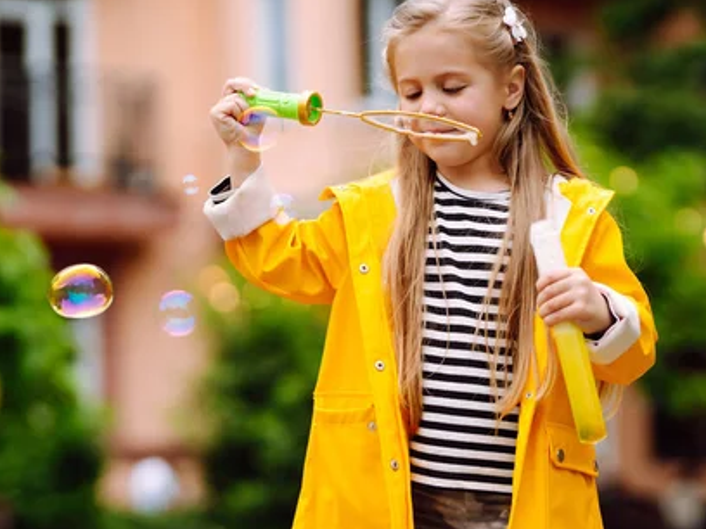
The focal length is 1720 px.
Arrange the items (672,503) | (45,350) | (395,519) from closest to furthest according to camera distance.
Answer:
(395,519), (45,350), (672,503)

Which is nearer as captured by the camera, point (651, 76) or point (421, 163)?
point (421, 163)

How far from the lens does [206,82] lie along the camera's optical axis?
1728cm

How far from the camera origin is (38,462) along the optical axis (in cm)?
1157

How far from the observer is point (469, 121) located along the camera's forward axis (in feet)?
11.3

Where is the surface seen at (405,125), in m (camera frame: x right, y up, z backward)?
(0.11, 0.28, -3.51)

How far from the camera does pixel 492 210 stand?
11.5ft

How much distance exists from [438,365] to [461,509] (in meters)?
0.28

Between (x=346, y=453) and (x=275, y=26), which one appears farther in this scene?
(x=275, y=26)

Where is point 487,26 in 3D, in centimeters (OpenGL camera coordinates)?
(27, 48, -347)

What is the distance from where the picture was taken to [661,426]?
20054 mm

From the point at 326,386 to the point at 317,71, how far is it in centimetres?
1397

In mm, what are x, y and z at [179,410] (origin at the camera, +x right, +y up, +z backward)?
(-1411, -1187, -14019)

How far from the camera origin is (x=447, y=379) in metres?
3.38

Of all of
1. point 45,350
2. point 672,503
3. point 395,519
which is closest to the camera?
point 395,519

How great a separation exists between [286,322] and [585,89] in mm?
7184

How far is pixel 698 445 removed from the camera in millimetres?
20136

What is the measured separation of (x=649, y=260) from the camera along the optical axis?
1402 cm

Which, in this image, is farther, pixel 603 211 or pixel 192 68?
pixel 192 68

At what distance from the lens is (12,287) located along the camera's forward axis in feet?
28.1

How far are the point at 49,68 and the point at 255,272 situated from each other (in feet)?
43.4

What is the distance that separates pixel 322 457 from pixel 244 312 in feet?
34.4

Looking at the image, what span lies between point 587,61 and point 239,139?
15.2 meters
